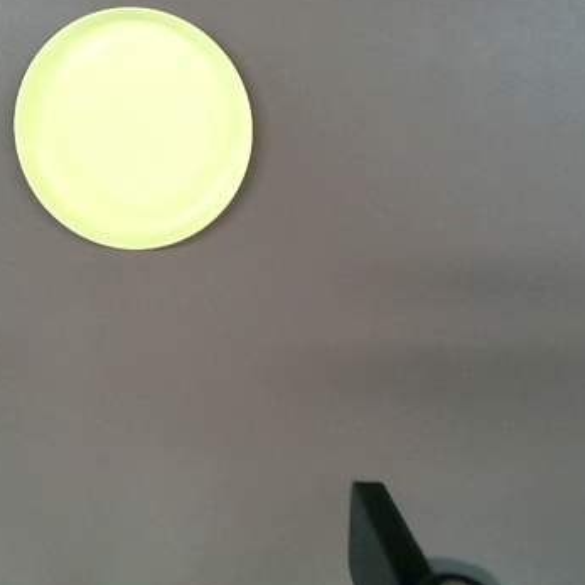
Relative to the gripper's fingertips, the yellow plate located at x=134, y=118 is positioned two inches to the left, five inches up and fourteen inches forward.
